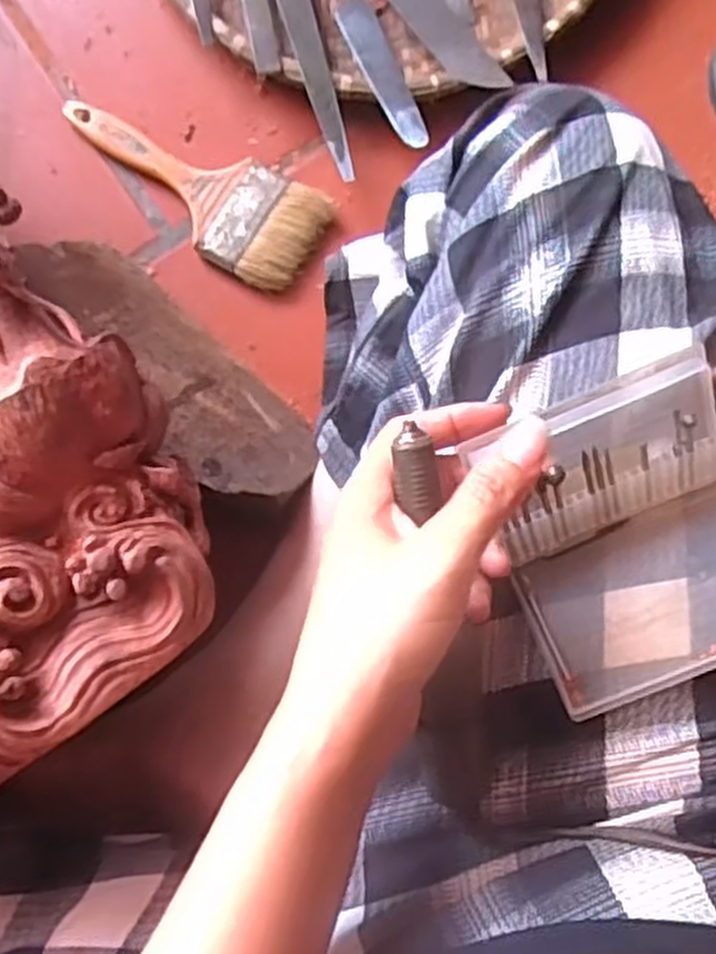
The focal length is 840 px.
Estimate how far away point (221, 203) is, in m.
0.532
